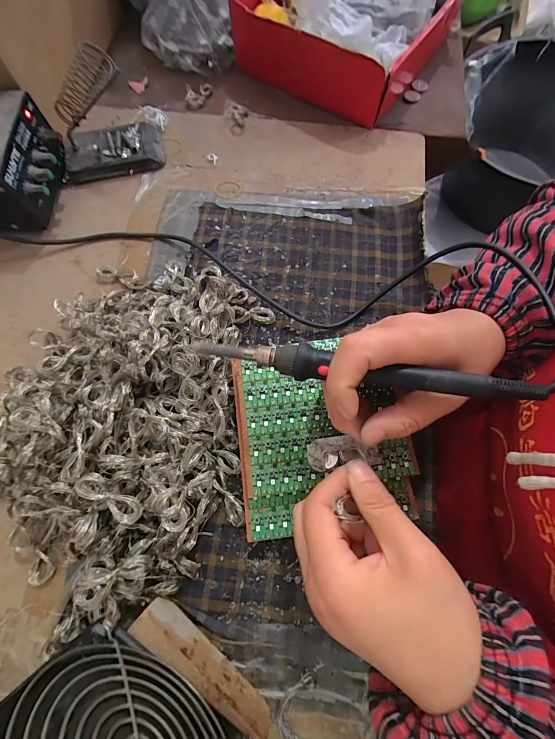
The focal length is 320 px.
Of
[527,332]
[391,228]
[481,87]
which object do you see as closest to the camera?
[527,332]

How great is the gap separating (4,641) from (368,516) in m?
0.289

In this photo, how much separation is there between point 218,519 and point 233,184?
13.94 inches

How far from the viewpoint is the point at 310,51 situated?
1.157ft

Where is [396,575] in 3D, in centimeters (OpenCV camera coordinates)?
(5.8, 10.0, 15.5)

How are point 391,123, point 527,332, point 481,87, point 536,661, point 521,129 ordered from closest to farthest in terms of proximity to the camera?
point 536,661 < point 527,332 < point 391,123 < point 481,87 < point 521,129

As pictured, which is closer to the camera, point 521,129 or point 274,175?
point 274,175

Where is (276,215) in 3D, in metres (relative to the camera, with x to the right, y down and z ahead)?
(-0.001, -0.171, 0.353)

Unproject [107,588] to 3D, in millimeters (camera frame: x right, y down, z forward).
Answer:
(-116, 150, 218)

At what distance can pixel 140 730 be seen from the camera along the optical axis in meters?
0.151

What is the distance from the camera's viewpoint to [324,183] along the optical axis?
0.369 metres

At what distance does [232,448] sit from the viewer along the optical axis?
0.272 metres

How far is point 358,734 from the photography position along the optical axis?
0.219 metres

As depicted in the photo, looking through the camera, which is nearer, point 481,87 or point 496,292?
point 496,292

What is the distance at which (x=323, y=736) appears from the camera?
0.219 meters

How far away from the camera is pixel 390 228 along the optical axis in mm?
345

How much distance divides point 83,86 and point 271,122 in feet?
0.664

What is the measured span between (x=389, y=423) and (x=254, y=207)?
0.284m

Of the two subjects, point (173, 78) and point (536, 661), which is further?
point (173, 78)

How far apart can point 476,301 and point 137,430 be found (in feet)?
0.852

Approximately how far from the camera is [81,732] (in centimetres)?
13.4

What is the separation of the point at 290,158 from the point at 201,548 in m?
0.422

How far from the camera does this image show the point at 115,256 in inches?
13.53
